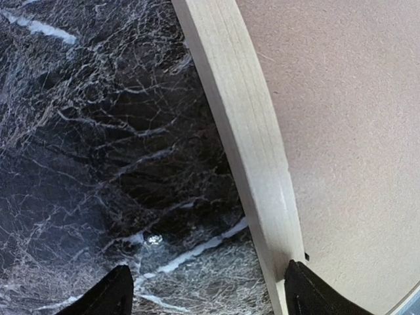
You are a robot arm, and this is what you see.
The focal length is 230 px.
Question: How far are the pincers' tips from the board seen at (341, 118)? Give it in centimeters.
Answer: around 10.8 centimeters

